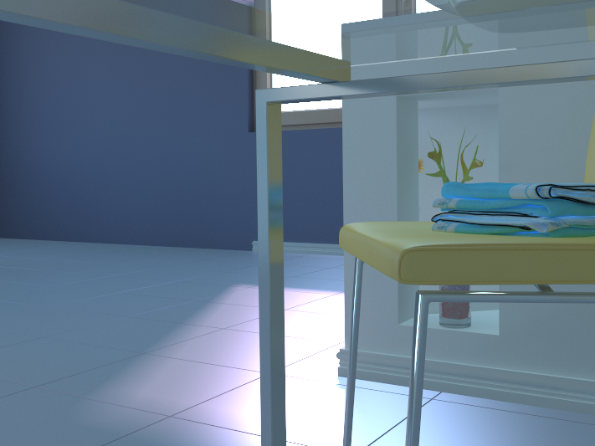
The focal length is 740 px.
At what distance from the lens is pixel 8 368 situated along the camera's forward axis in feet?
5.80

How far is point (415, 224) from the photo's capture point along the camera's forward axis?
110 centimetres

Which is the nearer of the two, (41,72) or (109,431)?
(109,431)

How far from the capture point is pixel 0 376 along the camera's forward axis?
1702mm

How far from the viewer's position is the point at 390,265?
83 centimetres

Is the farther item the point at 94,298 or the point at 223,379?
the point at 94,298

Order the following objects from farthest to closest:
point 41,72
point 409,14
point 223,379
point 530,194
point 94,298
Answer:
point 41,72, point 94,298, point 223,379, point 530,194, point 409,14

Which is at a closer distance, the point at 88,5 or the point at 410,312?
the point at 88,5

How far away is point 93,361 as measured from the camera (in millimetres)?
1838

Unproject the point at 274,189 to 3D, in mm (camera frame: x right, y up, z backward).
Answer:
(-27, 38, -840)

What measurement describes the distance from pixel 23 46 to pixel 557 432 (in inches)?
199

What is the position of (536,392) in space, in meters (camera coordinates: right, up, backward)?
(0.46, -0.33, -1.47)

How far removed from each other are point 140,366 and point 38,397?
30 cm

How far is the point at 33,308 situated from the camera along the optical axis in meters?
2.58

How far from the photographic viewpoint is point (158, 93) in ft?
15.6

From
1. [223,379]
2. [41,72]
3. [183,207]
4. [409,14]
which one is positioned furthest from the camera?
[41,72]

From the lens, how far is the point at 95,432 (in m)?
1.33

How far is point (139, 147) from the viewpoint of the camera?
488 centimetres

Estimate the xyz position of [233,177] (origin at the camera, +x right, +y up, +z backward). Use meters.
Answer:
(-0.39, 0.28, -4.51)

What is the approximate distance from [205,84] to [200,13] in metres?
4.11

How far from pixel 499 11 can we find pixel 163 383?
4.16ft

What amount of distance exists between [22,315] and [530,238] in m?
2.00

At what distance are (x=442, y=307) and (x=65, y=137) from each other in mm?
4208
